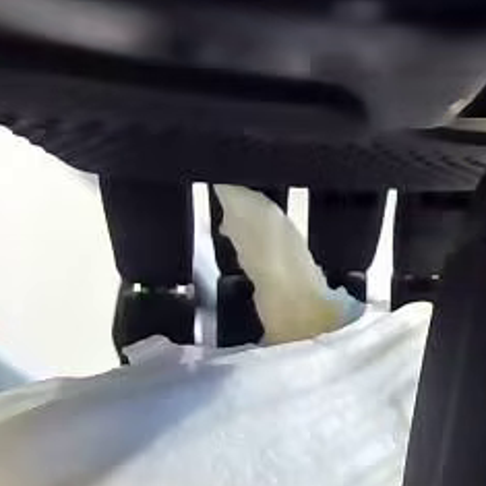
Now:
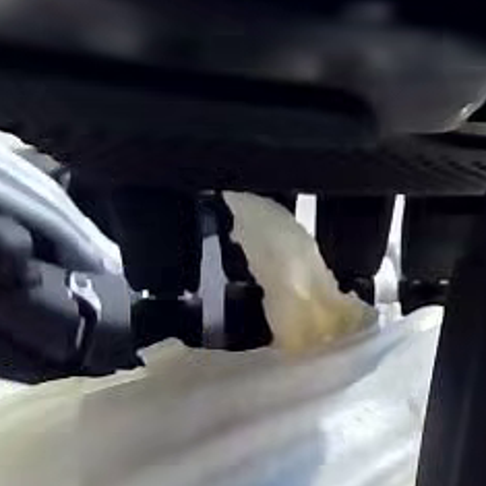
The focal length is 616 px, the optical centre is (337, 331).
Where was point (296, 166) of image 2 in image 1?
on the gripper
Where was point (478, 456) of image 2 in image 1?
on the gripper
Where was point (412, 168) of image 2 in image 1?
on the gripper
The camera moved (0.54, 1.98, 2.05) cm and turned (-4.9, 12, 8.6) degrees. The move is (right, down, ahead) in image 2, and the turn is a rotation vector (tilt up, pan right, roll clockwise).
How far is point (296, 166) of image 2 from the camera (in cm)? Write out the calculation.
Same point in image 1: it moves with the camera, so can't triangulate
Estimated depth ≈ 7.8 cm
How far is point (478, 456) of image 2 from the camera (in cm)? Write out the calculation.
Same point in image 1: it moves with the camera, so can't triangulate
Estimated depth ≈ 6.2 cm
